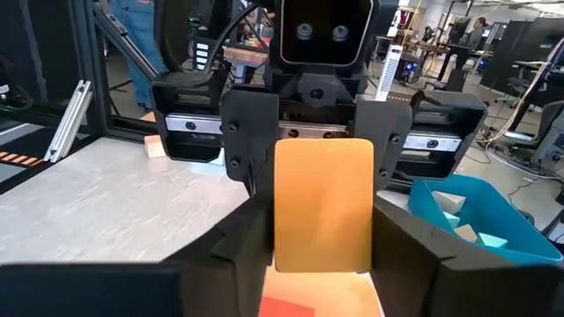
Prompt: Taking depth into account, what's the distance between the spot at (249, 239) and the spot at (174, 246)? [millimetres] Use a full sentence.
Response: The 3D distance between the spot at (249, 239) and the spot at (174, 246) comes to 304 millimetres.

Prompt: Could you figure out which of the spot at (542, 120) and the spot at (249, 239) is farther away? Use a full sentence.
Response: Of the spot at (542, 120) and the spot at (249, 239), the camera is farther from the spot at (542, 120).

Prompt: Range to the spot at (115, 169)? [millimetres] Use a full sentence.
Response: The picture puts the spot at (115, 169) at a depth of 457 millimetres.

Prompt: What's the camera's distance to the spot at (174, 246)? [millimetres] Use a full sentence.
Response: The camera sees the spot at (174, 246) at a depth of 341 millimetres.

Prompt: I need to know which is nearer the camera, the spot at (382, 226) or the spot at (108, 273). Use a full sentence.
Response: Between the spot at (108, 273) and the spot at (382, 226), the nearer to the camera turns out to be the spot at (108, 273).

Prompt: What's the depth of the spot at (245, 127) in this frame? [millimetres] Use a full sentence.
Response: The depth of the spot at (245, 127) is 145 millimetres.

